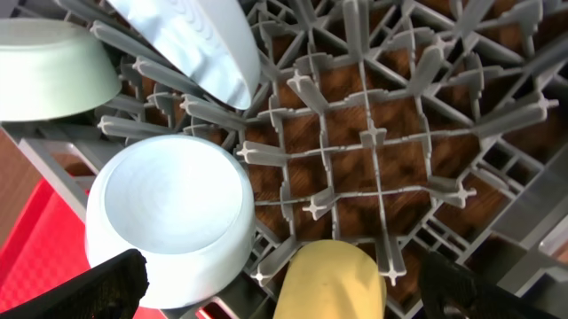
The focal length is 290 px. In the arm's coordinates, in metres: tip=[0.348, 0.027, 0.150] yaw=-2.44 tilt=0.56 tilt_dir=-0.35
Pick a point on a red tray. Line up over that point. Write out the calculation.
Red tray: pixel (42, 252)
Where the gripper would land: (334, 210)
Offset right in the image ≈ -0.360 m
Offset up in the image ≈ -0.071 m
Image right, in the arm's axes = (cos(yaw), sin(yaw)) = (cos(-2.44), sin(-2.44)) = (-0.764, -0.645)
Image up, in the arm's axes = (-sin(yaw), cos(yaw)) = (0.645, -0.764)
Move = offset right × image right + offset up × image up = -0.360 × (-0.764, -0.645) + (-0.071) × (0.645, -0.764) = (0.229, 0.286) m
Target = tip + move = (0.348, 0.027) + (0.229, 0.286) = (0.577, 0.313) m
Length of the move = √(0.229² + 0.286²) = 0.366 m
Lined up to begin with (within 0.02 m)? 0.366 ≥ 0.02, so no
